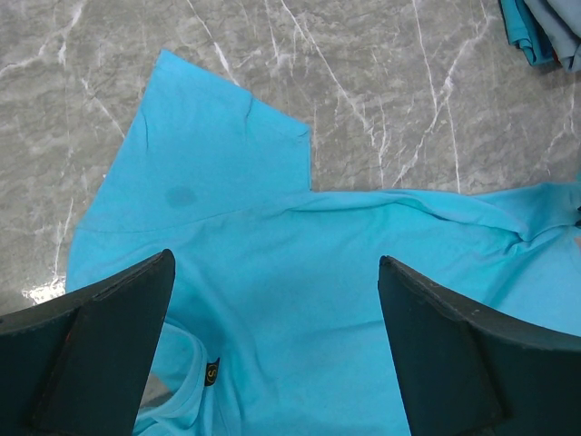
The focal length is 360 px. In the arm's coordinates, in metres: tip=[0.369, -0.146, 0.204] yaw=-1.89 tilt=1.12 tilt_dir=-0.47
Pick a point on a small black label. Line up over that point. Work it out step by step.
Small black label: at (212, 367)
Going straight down, the gripper lands at: (222, 281)
Error right in the picture ≈ -0.009 m
Error up in the picture ≈ -0.066 m
Picture right, in the arm's axes = (cos(yaw), sin(yaw)) = (cos(-1.89), sin(-1.89)) = (-0.314, -0.949)
Picture up, in the arm's axes = (-sin(yaw), cos(yaw)) = (0.949, -0.314)
Move = error right × picture right + error up × picture up = -0.009 × (-0.314, -0.949) + (-0.066) × (0.949, -0.314) = (-0.060, 0.029) m
New position = tip + move = (0.369, -0.146) + (-0.060, 0.029) = (0.309, -0.117) m
Distance to move = √((-0.060)² + 0.029²) = 0.067 m
Lined up before moving (within 0.02 m)? 0.067 ≥ 0.02, so no
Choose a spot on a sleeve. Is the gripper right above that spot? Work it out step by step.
Sleeve: at (206, 152)
Going straight down, the gripper lands at: (222, 281)
Error right in the picture ≈ -0.022 m
Error up in the picture ≈ 0.121 m
Picture right, in the arm's axes = (cos(yaw), sin(yaw)) = (cos(-1.89), sin(-1.89)) = (-0.314, -0.949)
Picture up, in the arm's axes = (-sin(yaw), cos(yaw)) = (0.949, -0.314)
Move = error right × picture right + error up × picture up = -0.022 × (-0.314, -0.949) + 0.121 × (0.949, -0.314) = (0.122, -0.017) m
New position = tip + move = (0.369, -0.146) + (0.122, -0.017) = (0.491, -0.163) m
Distance to move = √(0.122² + (-0.017)²) = 0.123 m
Lined up (within 0.02 m)? 0.123 ≥ 0.02, so no
